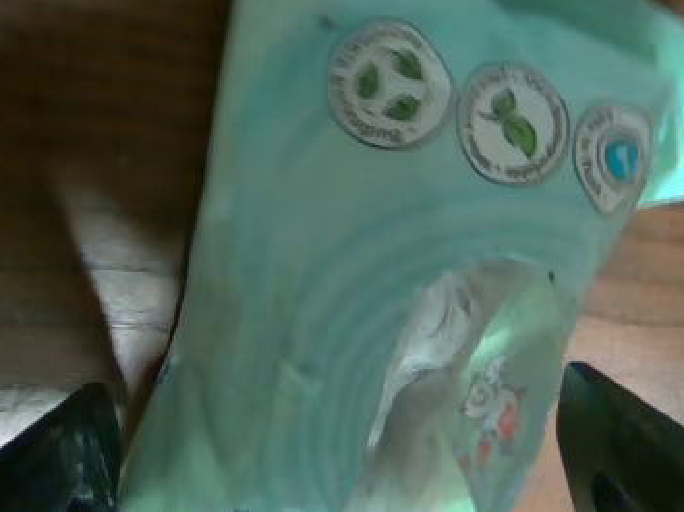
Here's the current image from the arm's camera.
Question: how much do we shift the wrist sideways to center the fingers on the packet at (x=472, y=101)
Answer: 18 mm right

